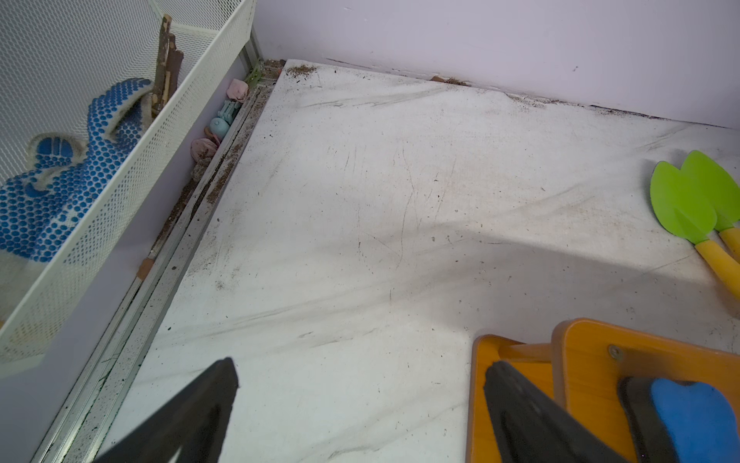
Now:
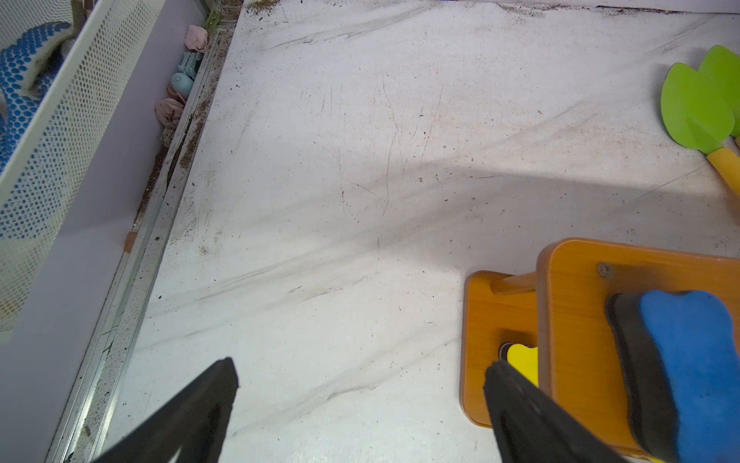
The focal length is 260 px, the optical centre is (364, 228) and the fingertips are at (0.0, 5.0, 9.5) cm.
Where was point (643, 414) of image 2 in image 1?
out of view
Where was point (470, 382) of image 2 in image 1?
[477, 452]
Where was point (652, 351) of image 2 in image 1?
[665, 439]
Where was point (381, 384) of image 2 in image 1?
[385, 446]
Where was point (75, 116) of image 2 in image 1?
[150, 158]
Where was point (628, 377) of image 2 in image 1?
[642, 461]
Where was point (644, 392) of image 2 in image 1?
out of view
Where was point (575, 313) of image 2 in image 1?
[589, 392]
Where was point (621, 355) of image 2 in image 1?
[635, 439]
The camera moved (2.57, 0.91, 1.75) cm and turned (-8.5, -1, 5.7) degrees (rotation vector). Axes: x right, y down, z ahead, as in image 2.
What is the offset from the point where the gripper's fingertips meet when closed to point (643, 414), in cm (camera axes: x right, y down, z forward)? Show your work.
In image 1: out of view, so can't triangulate
Depth by eye ≈ 12.0 cm
Right of the camera ≈ 12.9 cm
Down from the camera ≈ 8.1 cm
Offset = (right, down, depth) − fingertips = (12.9, 8.1, 12.0) − (0.0, 5.0, 9.5) = (12.9, 3.1, 2.5) cm
Between the fingers? no
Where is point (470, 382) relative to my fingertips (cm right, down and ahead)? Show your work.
In image 1: (477, 452)
Lens distortion: small
With the camera's turn undone = (477, 452) rotated by (8.5, 1, -5.7) degrees = (488, 383)
Disparity in x = 488 − 470 = 18 px
Pixels from centre = 488 − 364 = 124 px
Depth = (focal length × move right − pixels from centre × move ahead) / disparity = (260 × 2.57 − 124 × 1.75) / 18 = (668.2 − 217) / 18 = 451.2 / 18 = 25.1 cm
Right of the camera ≈ 10.2 cm
Down from the camera ≈ 14.0 cm
Offset = (right, down, depth) − fingertips = (10.2, 14.0, 25.1) − (0.0, 5.0, 9.5) = (10.2, 9.0, 15.6) cm
Between the fingers? no
